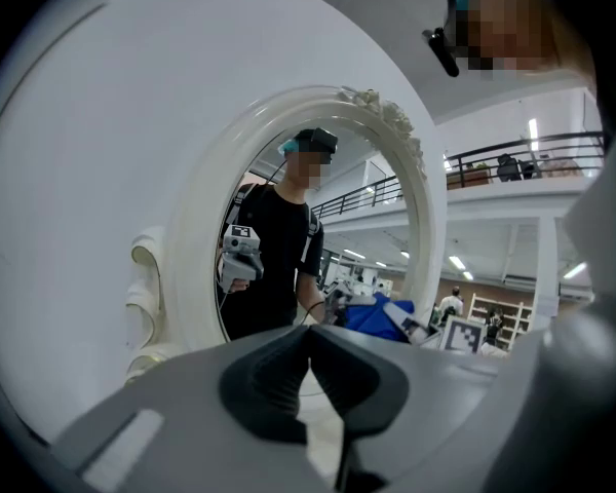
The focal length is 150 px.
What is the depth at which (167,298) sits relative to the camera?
0.120m

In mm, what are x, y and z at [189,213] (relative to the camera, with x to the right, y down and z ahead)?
(-121, -35, 133)

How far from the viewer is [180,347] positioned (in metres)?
0.124

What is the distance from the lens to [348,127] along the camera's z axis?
0.280m

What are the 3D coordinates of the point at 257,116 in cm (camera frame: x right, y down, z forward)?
(-6.0, -15.9, 15.1)

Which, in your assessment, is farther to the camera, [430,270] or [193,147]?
[430,270]

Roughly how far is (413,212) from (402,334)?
31.4cm

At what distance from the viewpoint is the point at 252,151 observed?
0.161m

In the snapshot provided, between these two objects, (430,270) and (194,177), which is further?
(430,270)

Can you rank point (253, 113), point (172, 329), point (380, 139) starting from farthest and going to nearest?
point (380, 139)
point (253, 113)
point (172, 329)

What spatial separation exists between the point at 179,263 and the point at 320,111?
11.40 inches

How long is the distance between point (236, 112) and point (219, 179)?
9.3 cm

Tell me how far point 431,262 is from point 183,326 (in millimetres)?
519

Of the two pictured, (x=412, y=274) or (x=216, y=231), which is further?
(x=412, y=274)

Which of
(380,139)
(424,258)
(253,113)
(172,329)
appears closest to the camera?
(172,329)

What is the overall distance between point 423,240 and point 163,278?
1.702 feet

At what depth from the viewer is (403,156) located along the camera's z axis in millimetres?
315

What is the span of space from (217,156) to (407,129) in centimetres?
39.2

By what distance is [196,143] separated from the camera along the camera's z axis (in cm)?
13.1

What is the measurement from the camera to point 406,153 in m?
0.307

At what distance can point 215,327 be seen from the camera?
0.158 meters

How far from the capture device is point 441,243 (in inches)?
19.04

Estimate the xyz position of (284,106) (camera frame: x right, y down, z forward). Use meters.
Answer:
(-0.029, -0.188, 0.164)
